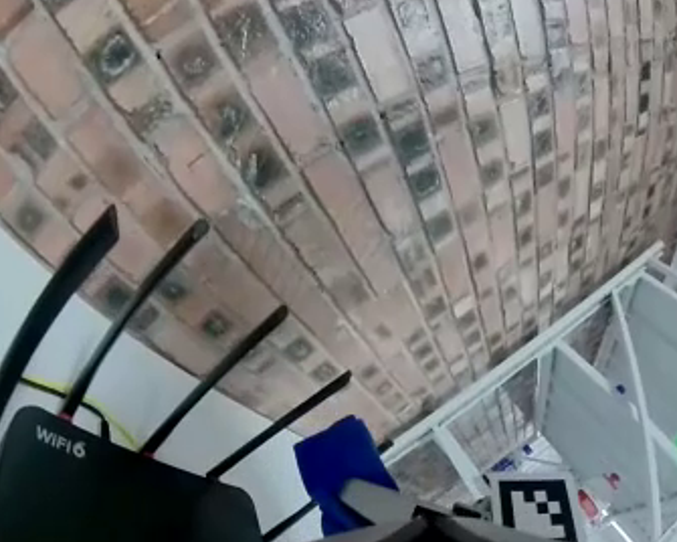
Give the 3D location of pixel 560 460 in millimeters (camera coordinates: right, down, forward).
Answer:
(1214, 1019, 1162)

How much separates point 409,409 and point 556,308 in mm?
553

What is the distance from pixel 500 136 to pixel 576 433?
1.14m

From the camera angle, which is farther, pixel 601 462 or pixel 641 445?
pixel 601 462

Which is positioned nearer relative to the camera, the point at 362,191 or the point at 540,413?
the point at 362,191

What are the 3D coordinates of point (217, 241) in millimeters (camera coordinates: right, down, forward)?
(-157, -41, 417)

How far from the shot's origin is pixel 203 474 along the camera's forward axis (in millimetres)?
337

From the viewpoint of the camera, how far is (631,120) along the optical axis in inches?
20.30

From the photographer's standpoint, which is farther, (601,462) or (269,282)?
(601,462)

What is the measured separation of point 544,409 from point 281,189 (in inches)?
52.68

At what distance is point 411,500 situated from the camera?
0.17 m

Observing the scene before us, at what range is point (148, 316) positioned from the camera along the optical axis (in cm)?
42.3

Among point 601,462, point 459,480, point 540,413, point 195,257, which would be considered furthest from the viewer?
point 459,480

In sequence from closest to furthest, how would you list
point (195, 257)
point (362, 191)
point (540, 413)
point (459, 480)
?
point (195, 257), point (362, 191), point (540, 413), point (459, 480)

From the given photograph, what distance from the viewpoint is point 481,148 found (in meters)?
0.47

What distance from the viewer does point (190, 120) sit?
349 mm

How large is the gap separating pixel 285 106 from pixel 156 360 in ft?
1.24

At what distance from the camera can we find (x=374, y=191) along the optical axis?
0.46 metres

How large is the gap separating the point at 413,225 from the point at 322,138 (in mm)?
194

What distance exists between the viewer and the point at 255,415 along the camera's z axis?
1.804 ft

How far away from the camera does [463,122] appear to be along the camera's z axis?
440mm

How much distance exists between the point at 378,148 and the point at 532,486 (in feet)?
1.41

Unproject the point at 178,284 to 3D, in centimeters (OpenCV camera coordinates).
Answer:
(-21.5, 1.0, 42.1)
